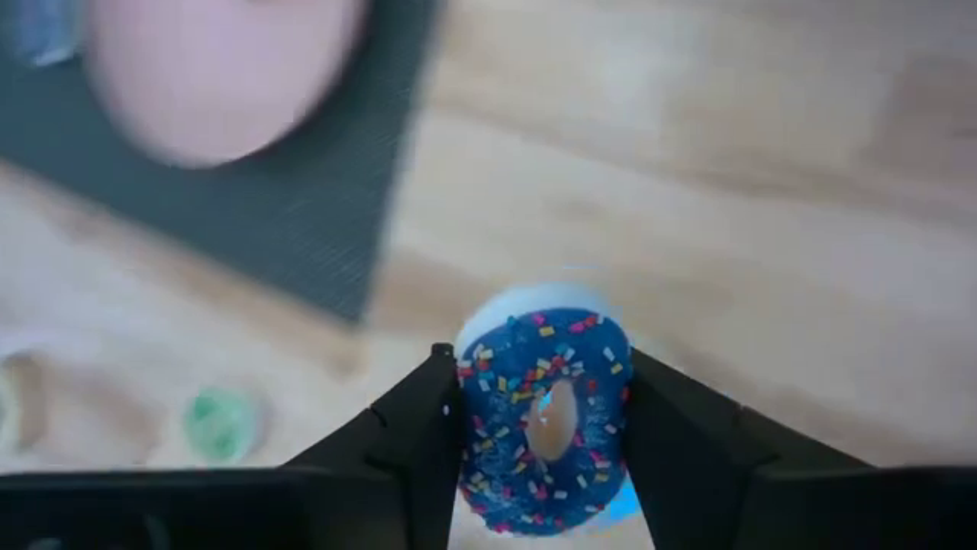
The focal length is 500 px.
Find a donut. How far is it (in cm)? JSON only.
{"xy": [541, 342], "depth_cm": 8.8}
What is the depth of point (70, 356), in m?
0.39
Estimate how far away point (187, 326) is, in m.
0.33
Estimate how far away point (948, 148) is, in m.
0.17
